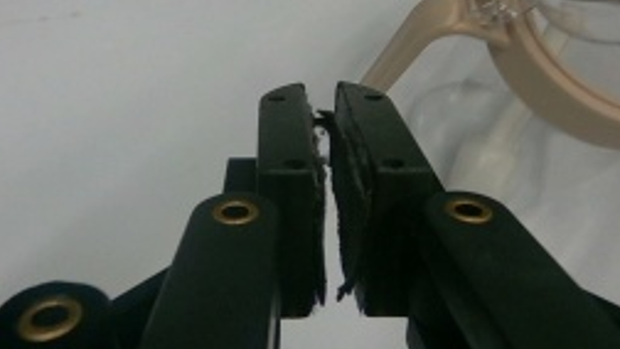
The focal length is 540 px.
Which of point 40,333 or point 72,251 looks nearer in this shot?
point 40,333

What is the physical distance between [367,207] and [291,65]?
0.620ft

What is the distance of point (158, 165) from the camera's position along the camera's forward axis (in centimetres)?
22.3

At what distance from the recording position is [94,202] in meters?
0.210

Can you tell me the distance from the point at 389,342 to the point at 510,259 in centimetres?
16.1

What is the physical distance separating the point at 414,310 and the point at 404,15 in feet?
0.799

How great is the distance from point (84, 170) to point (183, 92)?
5.6 cm

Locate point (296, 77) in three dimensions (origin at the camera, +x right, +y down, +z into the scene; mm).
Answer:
(-7, -48, 261)

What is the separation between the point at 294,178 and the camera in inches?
3.35

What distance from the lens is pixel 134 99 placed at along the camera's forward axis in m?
0.232

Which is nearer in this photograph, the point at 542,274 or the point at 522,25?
the point at 542,274

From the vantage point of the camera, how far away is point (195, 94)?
24.2 centimetres

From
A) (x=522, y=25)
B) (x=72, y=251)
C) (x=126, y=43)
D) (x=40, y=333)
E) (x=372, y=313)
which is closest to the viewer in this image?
(x=40, y=333)

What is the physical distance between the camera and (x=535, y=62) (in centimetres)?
17.3

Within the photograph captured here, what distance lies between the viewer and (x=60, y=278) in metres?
0.194

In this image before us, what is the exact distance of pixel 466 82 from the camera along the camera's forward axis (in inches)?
11.37

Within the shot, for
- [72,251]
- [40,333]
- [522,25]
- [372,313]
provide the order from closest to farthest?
[40,333] < [372,313] < [522,25] < [72,251]

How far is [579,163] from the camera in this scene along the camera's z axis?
0.285 meters

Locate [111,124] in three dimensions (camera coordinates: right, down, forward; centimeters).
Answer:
(-8.5, -2.2, 22.5)

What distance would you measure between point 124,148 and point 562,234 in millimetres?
207

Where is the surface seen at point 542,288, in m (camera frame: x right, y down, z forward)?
(0.027, 0.013, 0.063)

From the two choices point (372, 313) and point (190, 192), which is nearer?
point (372, 313)

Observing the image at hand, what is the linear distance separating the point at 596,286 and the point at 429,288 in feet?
0.700
